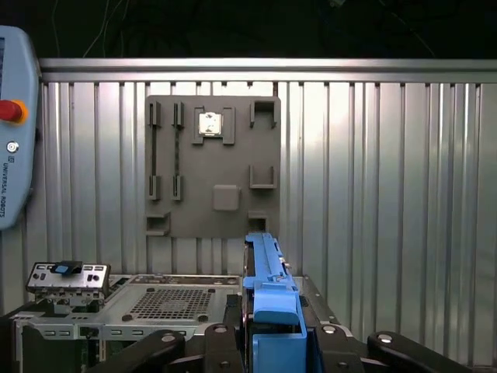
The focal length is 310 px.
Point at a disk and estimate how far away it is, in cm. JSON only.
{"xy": [266, 283], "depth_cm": 13.1}
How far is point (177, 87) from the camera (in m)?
0.472
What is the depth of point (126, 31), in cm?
127.3
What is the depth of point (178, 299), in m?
0.378
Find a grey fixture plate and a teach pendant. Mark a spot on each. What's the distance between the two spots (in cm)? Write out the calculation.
Grey fixture plate: at (214, 167), depth ≈ 46.7 cm
Teach pendant: at (16, 124), depth ≈ 43.9 cm
Offset in the image plane ≈ 29.0 cm
Depth offset = 46.7 - 43.9 = 2.8 cm
Straight-line distance = √(offset in the image plane² + depth offset²) = √(29.0² + 2.8²) = 29.1 cm
